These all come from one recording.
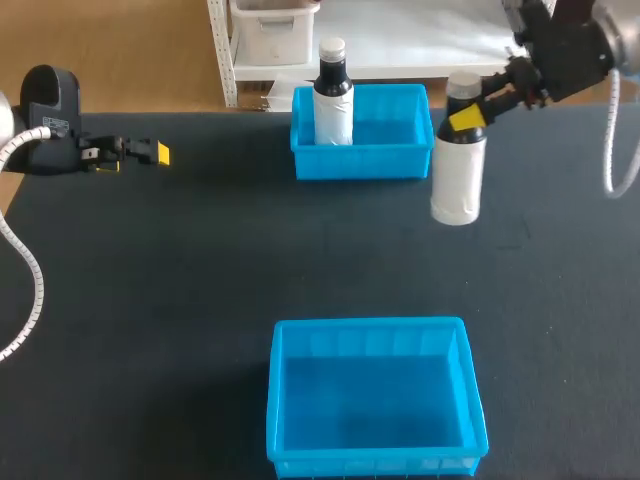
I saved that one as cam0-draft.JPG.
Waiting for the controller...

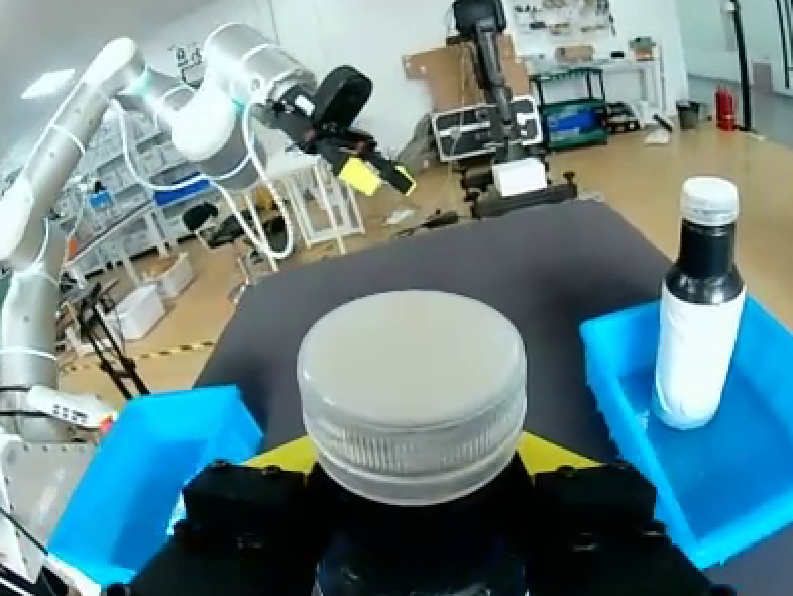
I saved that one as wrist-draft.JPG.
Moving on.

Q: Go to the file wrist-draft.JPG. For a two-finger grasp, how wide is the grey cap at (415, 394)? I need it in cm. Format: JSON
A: {"value_cm": 4.2}
